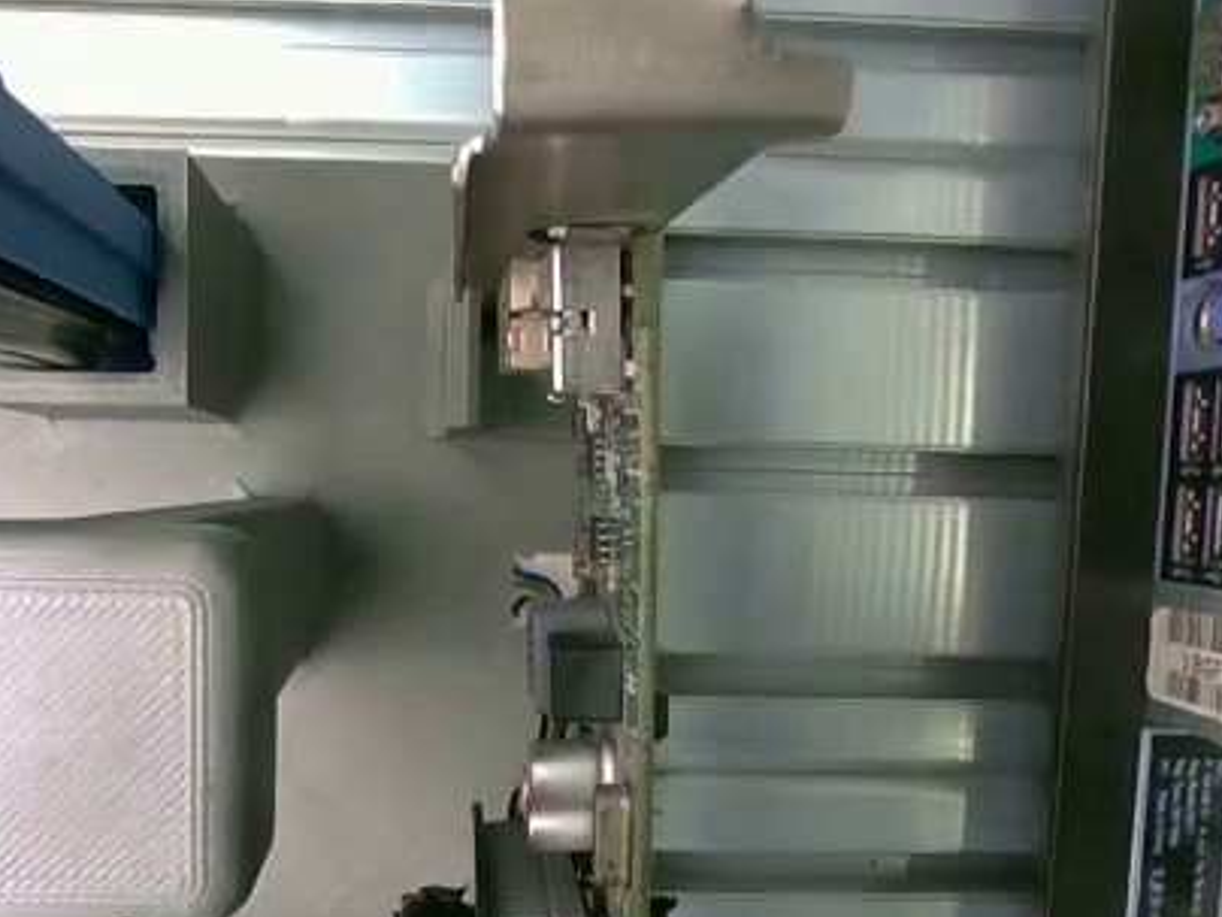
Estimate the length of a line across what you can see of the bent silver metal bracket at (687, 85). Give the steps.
Actual size ~ 2.4 cm
Edge pixels: (496, 81), (847, 89)
Size in the image = sqrt((847 - 496)**2 + (89 - 81)**2) = 351 px
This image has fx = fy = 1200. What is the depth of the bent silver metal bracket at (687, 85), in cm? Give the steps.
Distance from the camera = focal length * actual size / size in the image = 1200 * 2.4 / 351 = 8.2 cm
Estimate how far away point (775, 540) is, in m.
0.23
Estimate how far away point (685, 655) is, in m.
0.23
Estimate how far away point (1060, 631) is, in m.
0.23
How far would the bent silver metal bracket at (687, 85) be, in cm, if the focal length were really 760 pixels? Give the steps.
Distance from the camera = focal length * actual size / size in the image = 760 * 2.4 / 351 = 5.2 cm
